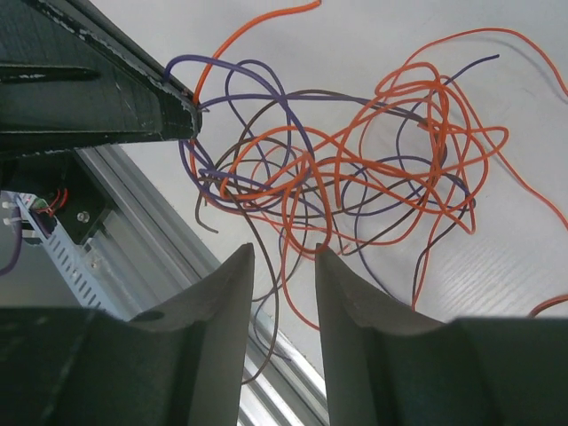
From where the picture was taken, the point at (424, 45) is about 0.285 m away.
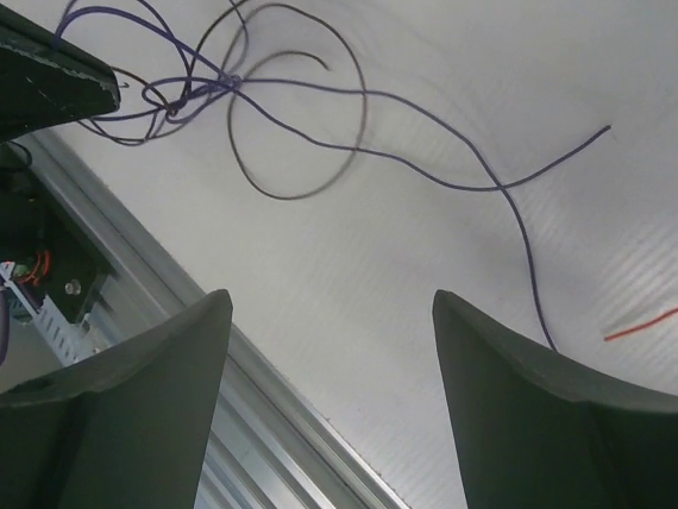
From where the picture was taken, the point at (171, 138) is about 0.342 m away.
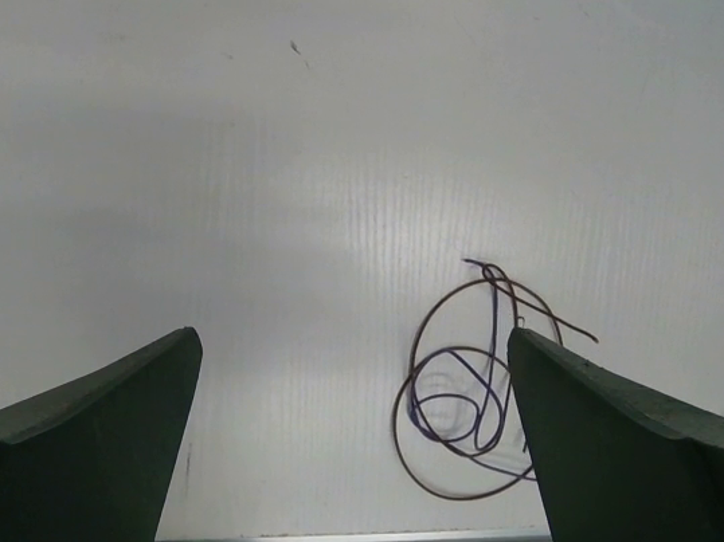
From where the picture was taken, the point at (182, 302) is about 0.274 m away.
